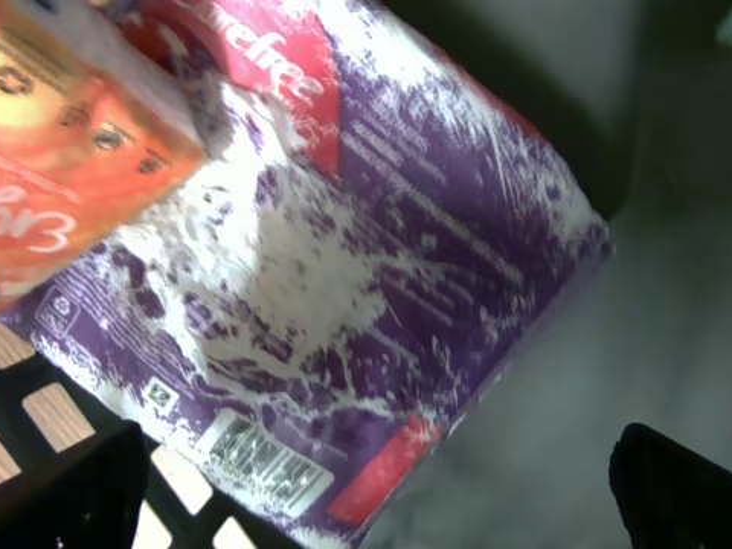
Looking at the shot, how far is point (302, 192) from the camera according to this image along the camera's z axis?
105 mm

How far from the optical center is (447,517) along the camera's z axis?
17.2cm

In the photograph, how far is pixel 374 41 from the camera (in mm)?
101

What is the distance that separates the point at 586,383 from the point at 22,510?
14.8 centimetres

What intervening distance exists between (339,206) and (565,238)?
1.91 inches

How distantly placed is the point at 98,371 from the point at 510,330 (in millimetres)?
102

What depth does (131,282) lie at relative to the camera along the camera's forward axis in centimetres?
11.6

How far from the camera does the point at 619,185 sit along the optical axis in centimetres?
14.6

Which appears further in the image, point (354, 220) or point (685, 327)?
point (685, 327)

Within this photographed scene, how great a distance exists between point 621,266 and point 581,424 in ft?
0.17

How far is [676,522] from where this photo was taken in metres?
0.08

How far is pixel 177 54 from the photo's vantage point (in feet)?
0.36

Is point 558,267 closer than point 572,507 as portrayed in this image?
Yes

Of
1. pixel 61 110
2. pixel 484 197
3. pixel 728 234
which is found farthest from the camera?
pixel 728 234

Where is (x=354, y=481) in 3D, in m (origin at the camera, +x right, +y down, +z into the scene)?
(-0.003, 0.050, 0.119)

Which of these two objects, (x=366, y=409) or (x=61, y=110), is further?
(x=366, y=409)

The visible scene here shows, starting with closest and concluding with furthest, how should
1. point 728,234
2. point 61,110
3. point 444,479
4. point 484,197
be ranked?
point 61,110
point 484,197
point 728,234
point 444,479

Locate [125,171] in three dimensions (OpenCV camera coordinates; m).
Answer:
(-0.046, -0.020, 0.096)

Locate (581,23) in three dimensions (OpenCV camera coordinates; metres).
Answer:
(0.062, -0.072, 0.139)

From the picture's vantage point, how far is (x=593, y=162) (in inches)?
5.76

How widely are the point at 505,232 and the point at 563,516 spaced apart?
114 mm

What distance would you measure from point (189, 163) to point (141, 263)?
0.089ft

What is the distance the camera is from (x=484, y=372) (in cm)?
11.3
